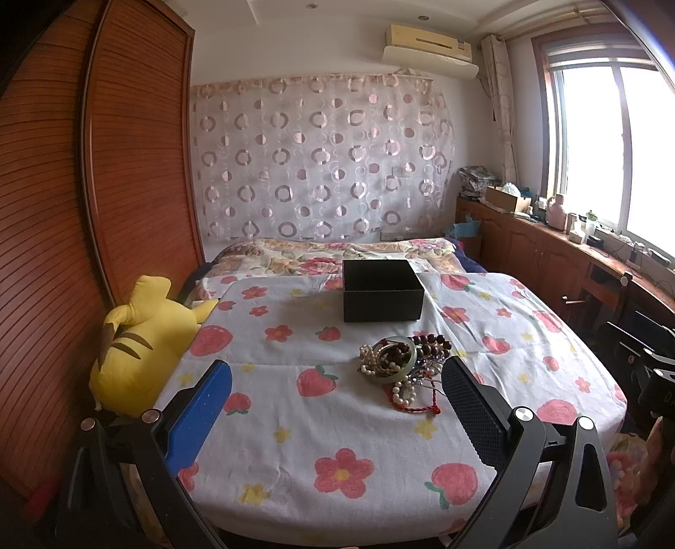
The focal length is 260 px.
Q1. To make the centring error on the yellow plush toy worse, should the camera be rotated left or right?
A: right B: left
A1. A

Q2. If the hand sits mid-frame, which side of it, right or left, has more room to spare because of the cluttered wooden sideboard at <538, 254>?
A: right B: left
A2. B

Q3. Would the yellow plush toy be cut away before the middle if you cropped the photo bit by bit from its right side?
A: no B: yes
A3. A

